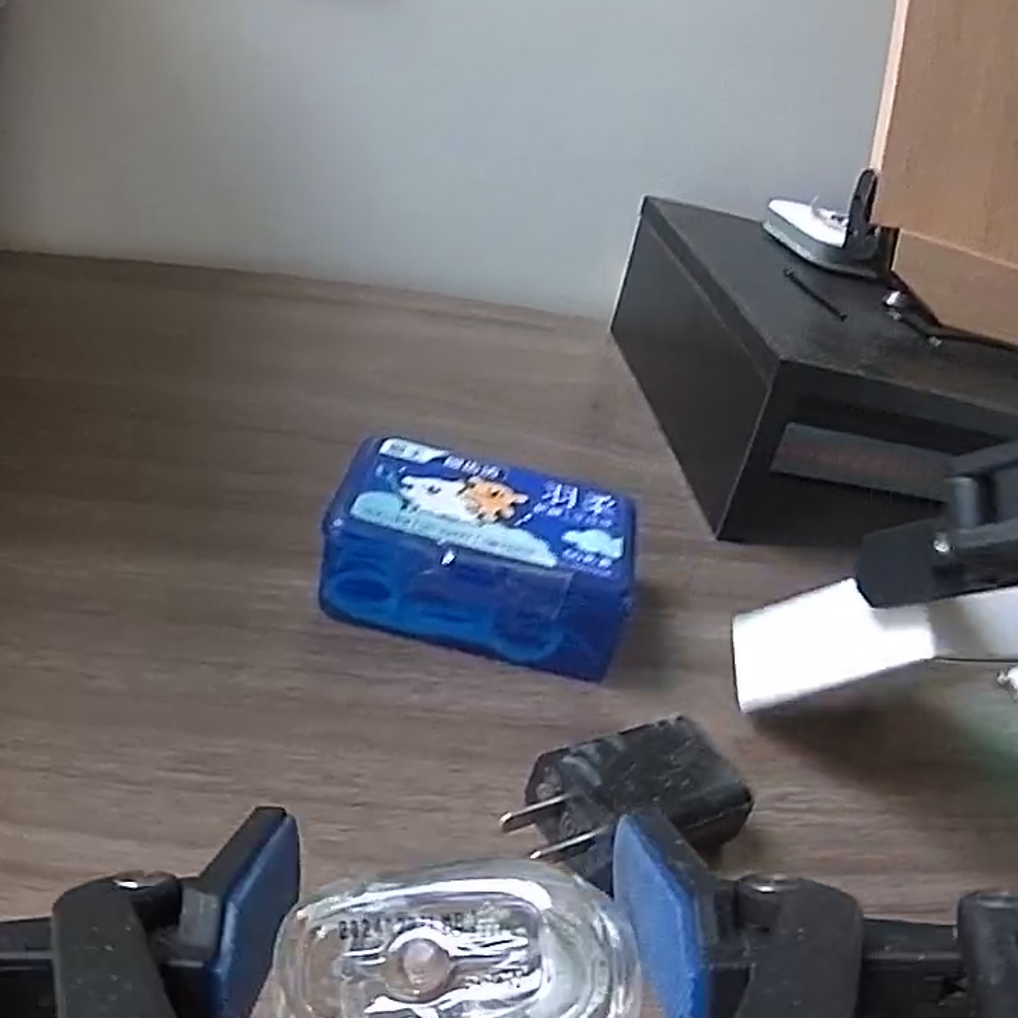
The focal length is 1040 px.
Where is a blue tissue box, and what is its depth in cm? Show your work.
Position in the image: (445, 546)
Endpoints: (326, 517), (633, 594)
Span in the image = √((633 - 326)² + (594 - 517)²) = 317 px
True span ≈ 8.7 cm
Distance from the camera = focal length × true span / span in the image = 1040 × 8.7 / 317 = 28.5 cm
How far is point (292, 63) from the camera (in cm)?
45.1
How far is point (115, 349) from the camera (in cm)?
40.9
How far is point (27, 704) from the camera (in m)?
0.247
